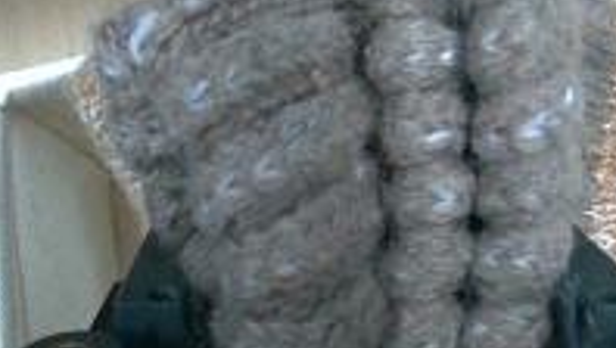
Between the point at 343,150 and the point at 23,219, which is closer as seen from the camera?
the point at 343,150

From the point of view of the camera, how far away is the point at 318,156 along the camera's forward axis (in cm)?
7.5

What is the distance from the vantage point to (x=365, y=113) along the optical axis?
79 millimetres

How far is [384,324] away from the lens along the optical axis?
0.078 meters

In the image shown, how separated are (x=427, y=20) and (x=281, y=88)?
0.019 metres

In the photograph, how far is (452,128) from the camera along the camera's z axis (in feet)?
0.255

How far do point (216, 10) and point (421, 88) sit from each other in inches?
0.98

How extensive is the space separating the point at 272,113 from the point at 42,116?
3.72 inches

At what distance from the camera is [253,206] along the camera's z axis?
73mm

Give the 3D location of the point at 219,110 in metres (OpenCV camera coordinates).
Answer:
(-0.010, -0.007, 0.074)

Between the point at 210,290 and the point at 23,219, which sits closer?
the point at 210,290

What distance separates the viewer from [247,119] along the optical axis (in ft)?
0.245

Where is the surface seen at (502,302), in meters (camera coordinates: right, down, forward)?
(0.023, 0.015, 0.079)

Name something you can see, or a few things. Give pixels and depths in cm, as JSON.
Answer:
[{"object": "brown knit roll", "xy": [368, 215], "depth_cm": 7.8}]

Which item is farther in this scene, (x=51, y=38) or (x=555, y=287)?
(x=51, y=38)

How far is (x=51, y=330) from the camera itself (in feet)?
0.494

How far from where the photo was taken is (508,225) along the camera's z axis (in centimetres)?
7.9
